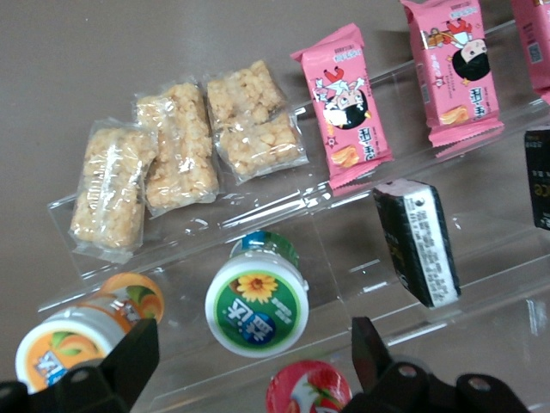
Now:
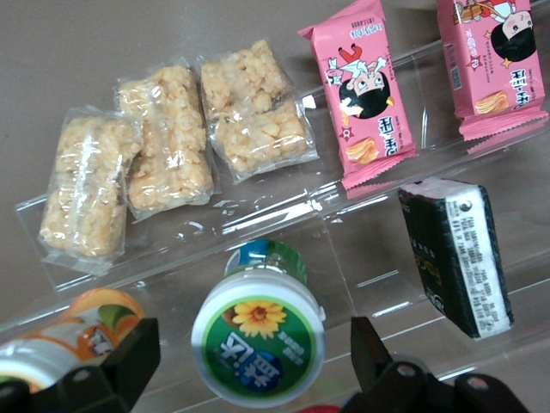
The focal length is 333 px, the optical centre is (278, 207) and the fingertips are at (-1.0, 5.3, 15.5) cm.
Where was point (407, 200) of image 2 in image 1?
[379, 198]
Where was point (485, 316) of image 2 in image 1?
[437, 289]
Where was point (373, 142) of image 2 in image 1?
[354, 149]
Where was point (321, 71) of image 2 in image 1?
[310, 89]
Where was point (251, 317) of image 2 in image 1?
[250, 286]
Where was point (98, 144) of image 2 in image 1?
[121, 152]
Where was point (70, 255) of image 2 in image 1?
[96, 247]
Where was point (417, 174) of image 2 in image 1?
[391, 175]
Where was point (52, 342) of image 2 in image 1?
[96, 309]
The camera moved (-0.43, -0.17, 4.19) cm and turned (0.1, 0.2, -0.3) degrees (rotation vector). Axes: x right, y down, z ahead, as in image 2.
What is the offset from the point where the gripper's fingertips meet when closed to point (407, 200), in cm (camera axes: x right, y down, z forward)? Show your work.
Same point in image 1: (379, 198)
Lens distortion: small
Without the rotation = (379, 198) rotated by (-0.1, -0.2, 0.3) degrees = (378, 199)
Shift in x = 378 - 407 = -29 px
Pixels from centre = 378 - 278 = 100 px
Depth = (focal length * move right - pixels from centre * move ahead) / shift = (333 * (-0.43) - 100 * 4.19) / (-29) = (-143.19 - 419) / (-29) = -562.19 / (-29) = 19.4 cm
Right of the camera = (x - centre x) * depth / focal length = (407 - 278) * 19.4 / 333 = 7.5 cm
Down from the camera = (y - centre y) * depth / focal length = (200 - 207) * 19.4 / 333 = -0.4 cm
From the fingertips = (right, down, depth) - fingertips = (7.5, -0.4, 19.4) - (-1.0, 5.3, 15.5) = (8.5, -5.7, 3.9) cm
If I closed now, would that point be between the fingertips? no
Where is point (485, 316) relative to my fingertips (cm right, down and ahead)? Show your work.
Same point in image 1: (437, 289)
Lens distortion: small
Without the rotation = (437, 289) rotated by (-0.1, -0.2, 0.3) degrees = (435, 290)
Shift in x = 435 - 485 = -50 px
Pixels from centre = 435 - 278 = 157 px
Depth = (focal length * move right - pixels from centre * move ahead) / shift = (333 * (-0.43) - 157 * 4.19) / (-50) = (-143.19 - 657.83) / (-50) = -801.02 / (-50) = 16.0 cm
Right of the camera: about 10.1 cm
Down from the camera: about 5.3 cm
From the fingertips = (right, down, depth) - fingertips = (10.1, 5.3, 16.0) - (-1.0, 5.3, 15.5) = (11.1, 0.0, 0.5) cm
If I closed now, would that point be between the fingertips? no
